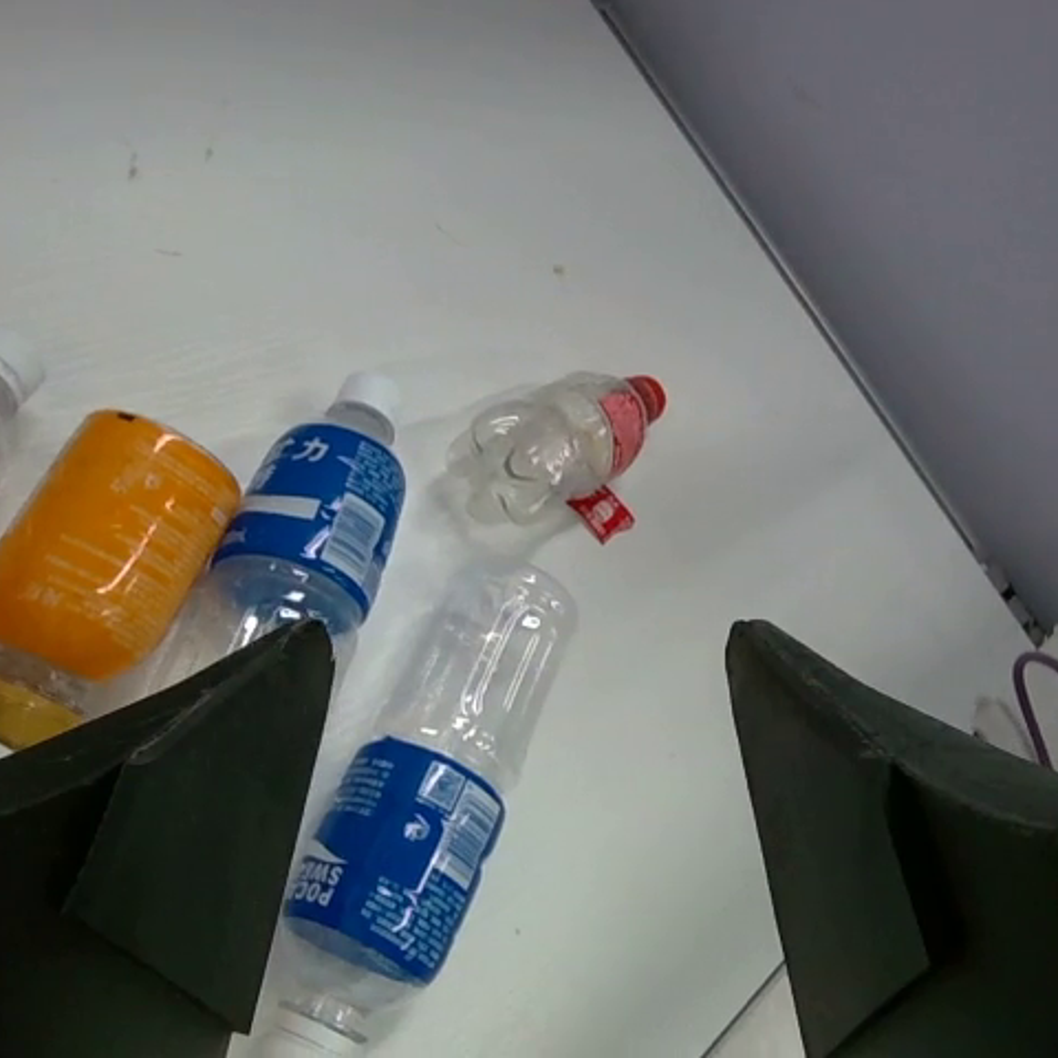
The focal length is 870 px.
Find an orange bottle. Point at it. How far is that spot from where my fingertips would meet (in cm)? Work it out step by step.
Where the fingertips would meet: at (525, 635), depth ≈ 14.9 cm
Orange bottle: at (91, 574), depth ≈ 28.4 cm
Forward = object depth - fingertip depth = 28.4 - 14.9 = 13.5 cm
Right of the fingertips ≈ -14.9 cm
Down from the fingertips ≈ -0.5 cm
Total distance = sqrt(forward^2 + right^2 + down^2) = sqrt(13.5^2 + (-14.9)^2 + (-0.5)^2) = 20.1 cm
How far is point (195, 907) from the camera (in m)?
0.097
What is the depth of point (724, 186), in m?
0.718
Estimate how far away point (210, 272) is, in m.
0.429
